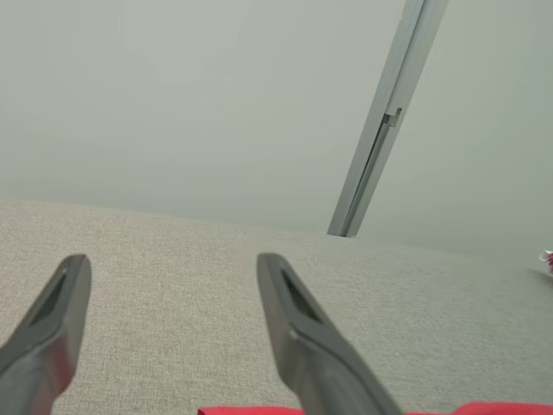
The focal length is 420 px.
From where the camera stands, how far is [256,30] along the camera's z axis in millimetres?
705

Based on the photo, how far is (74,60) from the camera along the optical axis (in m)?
0.65

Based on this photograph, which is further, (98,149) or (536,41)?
(536,41)

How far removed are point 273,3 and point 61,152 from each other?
0.43 meters

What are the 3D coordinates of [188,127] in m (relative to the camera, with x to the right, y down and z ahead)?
(-0.155, -0.142, 0.734)

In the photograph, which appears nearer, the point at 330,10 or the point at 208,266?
the point at 208,266

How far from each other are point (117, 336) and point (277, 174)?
0.57 meters

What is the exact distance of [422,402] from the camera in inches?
11.60

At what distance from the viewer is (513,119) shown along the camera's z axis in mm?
872

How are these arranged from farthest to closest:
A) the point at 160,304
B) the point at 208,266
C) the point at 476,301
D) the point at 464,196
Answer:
1. the point at 464,196
2. the point at 476,301
3. the point at 208,266
4. the point at 160,304

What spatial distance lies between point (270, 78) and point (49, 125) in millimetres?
389

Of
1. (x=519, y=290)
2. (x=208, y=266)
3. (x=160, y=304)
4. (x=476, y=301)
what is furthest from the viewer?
(x=519, y=290)

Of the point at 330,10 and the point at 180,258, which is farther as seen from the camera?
the point at 330,10

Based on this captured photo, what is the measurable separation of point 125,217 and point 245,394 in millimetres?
282

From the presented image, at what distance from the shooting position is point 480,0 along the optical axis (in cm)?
77.8

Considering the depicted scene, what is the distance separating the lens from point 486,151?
0.89 m

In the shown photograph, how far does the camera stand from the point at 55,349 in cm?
6.8

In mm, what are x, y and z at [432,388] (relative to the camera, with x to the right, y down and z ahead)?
(107, 127, 310)

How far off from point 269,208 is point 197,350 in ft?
1.83

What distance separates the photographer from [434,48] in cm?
79.3

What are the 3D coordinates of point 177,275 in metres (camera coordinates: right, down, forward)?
(-0.088, 0.061, 0.366)

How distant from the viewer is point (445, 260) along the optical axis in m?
0.56

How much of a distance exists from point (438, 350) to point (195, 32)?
1.884 feet
